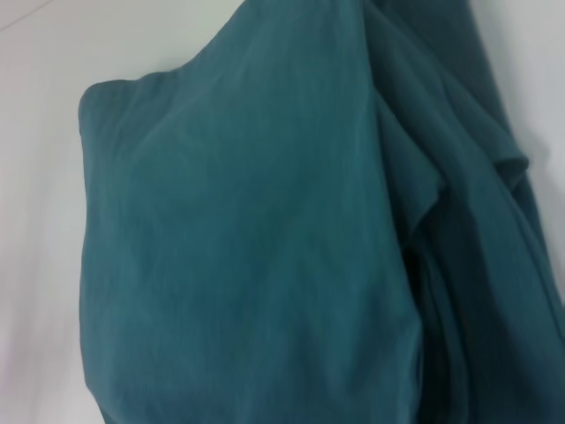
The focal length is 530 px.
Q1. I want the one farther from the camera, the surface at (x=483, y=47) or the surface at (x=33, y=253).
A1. The surface at (x=33, y=253)

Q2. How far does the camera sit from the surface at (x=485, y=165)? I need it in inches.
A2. 8.9 inches

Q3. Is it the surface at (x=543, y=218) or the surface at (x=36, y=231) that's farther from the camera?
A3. The surface at (x=36, y=231)

